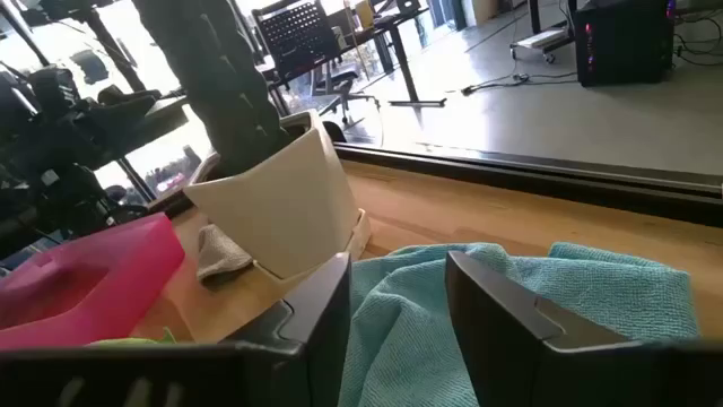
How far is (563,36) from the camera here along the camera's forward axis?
3162 millimetres

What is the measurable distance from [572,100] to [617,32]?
465 mm

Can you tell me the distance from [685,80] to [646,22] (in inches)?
16.58

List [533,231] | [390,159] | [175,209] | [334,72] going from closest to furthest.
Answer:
[533,231]
[390,159]
[175,209]
[334,72]

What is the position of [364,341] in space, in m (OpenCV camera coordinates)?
(-0.002, 0.095, 0.256)

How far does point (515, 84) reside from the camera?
9.790 ft

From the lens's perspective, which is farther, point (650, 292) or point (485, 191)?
point (485, 191)

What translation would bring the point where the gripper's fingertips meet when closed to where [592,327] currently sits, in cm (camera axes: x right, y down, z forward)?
(2.9, 0.3, -4.6)

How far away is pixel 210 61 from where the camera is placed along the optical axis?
0.29 m

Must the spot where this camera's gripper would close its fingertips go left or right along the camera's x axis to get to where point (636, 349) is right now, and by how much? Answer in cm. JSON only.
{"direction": "right", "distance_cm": 2.0}

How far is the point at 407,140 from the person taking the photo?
9.087 ft

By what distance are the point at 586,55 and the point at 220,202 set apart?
2.87 meters

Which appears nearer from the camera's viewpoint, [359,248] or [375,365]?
[375,365]

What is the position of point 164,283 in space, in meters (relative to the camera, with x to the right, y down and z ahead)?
(-0.263, 0.101, 0.473)

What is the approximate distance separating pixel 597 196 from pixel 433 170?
18.3cm

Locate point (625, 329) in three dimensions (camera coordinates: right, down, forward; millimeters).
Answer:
(137, 66, 193)

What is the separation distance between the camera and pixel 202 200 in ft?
1.03

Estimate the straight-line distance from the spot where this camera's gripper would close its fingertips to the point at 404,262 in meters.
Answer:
0.20

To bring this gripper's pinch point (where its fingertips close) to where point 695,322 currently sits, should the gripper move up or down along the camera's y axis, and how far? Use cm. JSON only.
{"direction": "down", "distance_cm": 4.4}

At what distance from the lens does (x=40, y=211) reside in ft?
1.85

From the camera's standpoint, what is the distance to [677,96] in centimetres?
204.3

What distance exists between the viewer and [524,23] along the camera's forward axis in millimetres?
4284

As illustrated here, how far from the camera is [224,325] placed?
1.159 feet

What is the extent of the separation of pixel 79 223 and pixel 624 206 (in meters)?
0.74

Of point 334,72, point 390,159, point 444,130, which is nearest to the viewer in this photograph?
point 390,159

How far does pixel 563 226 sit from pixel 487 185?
10.2 centimetres
